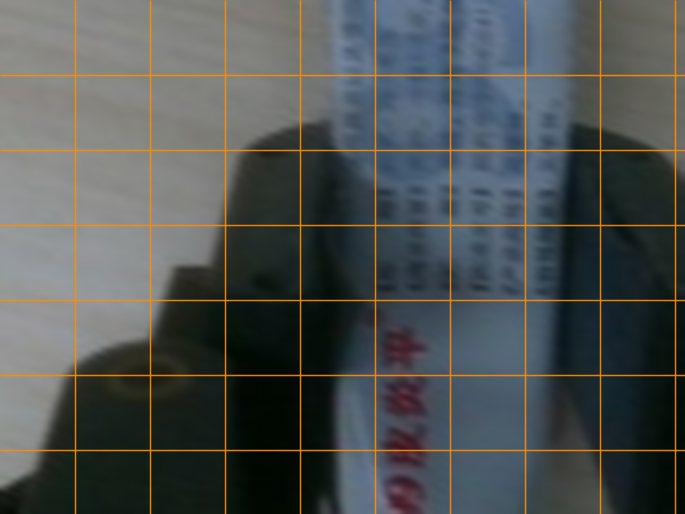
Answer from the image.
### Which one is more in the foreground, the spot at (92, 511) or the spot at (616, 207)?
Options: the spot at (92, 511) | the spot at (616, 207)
the spot at (92, 511)

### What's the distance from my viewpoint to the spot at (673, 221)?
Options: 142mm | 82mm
82mm

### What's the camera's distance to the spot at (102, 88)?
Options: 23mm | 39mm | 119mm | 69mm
119mm

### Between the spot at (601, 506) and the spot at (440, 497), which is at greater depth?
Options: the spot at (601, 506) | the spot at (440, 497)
the spot at (601, 506)

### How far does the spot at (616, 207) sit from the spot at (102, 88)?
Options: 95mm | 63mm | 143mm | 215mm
63mm

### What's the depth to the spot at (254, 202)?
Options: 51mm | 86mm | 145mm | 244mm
86mm

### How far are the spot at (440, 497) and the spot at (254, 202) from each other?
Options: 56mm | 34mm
34mm

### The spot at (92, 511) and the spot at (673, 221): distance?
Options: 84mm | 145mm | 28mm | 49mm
49mm

